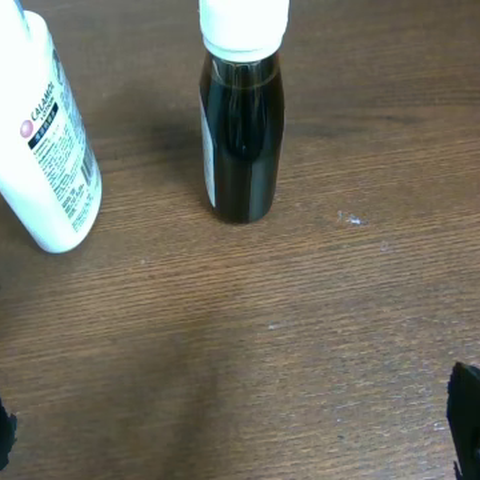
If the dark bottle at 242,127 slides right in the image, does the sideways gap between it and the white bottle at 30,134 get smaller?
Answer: no
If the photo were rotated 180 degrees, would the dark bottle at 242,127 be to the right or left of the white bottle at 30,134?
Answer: left
